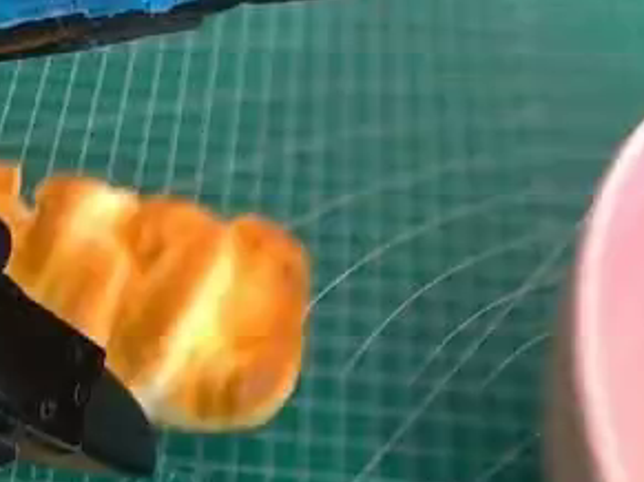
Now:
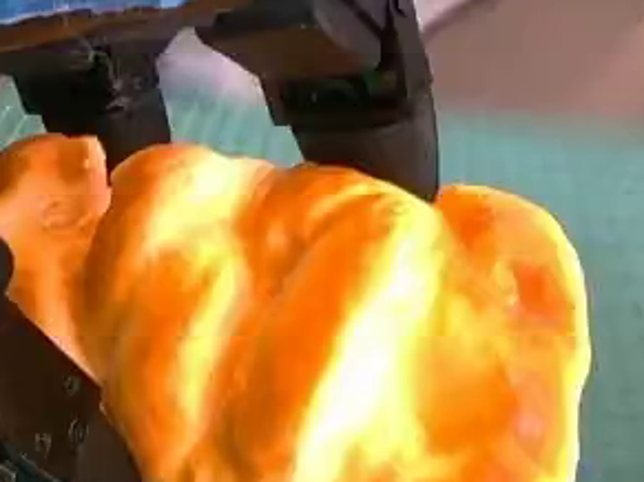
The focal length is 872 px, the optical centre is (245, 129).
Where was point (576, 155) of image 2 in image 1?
out of view
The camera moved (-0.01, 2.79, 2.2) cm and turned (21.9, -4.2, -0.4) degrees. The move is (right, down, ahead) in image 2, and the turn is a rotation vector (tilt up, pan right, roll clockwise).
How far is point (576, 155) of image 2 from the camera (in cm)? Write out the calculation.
Same point in image 1: out of view, so can't triangulate
Depth by eye: about 35.2 cm
